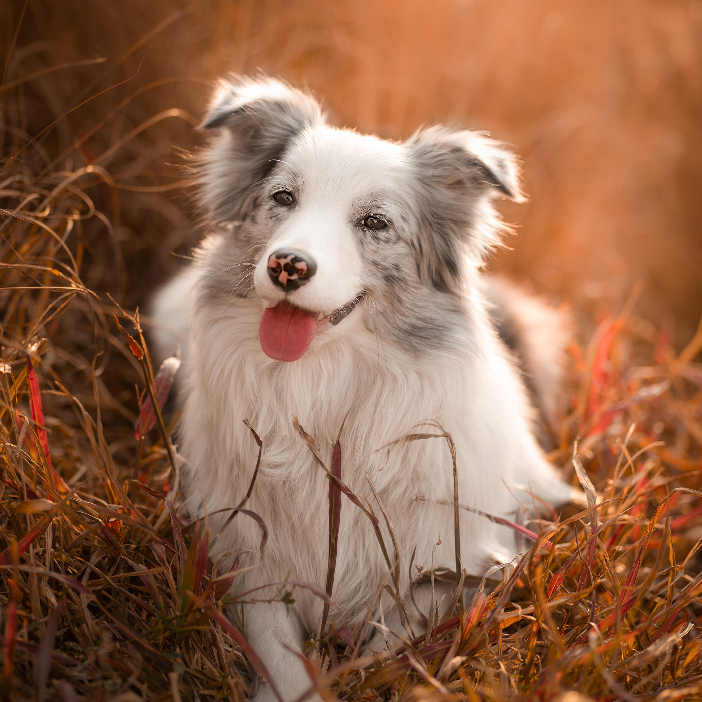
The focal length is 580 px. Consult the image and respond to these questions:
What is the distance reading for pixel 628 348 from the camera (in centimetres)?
393

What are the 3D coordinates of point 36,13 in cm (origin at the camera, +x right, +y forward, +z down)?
(-206, 380, -221)

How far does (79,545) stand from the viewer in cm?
211

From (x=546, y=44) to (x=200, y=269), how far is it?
4.79 metres

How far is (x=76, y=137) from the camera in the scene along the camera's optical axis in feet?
11.3

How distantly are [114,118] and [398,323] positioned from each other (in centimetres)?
264

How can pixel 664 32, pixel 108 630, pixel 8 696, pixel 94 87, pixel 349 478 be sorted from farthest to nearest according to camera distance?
1. pixel 664 32
2. pixel 94 87
3. pixel 349 478
4. pixel 108 630
5. pixel 8 696

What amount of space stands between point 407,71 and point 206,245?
2.99 m

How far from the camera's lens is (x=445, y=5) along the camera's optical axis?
511 centimetres

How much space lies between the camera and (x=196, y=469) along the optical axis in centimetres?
238

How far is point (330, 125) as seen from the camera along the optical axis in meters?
2.79

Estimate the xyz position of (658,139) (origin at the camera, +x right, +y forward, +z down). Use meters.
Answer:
(3.09, 5.86, -2.13)

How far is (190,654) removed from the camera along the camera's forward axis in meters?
1.87

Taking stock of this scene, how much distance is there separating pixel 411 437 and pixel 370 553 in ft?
1.64

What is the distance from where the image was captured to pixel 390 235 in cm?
224

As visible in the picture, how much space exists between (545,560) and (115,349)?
268 centimetres

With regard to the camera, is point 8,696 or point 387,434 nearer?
point 8,696

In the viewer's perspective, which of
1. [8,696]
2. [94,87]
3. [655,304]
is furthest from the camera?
[655,304]

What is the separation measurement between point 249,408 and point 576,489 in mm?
1923

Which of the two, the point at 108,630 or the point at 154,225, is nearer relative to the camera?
the point at 108,630

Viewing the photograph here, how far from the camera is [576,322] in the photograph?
4484 mm

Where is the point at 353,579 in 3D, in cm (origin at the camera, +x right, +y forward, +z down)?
(1, 218, 86)

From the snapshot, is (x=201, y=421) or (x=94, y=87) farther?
(x=94, y=87)
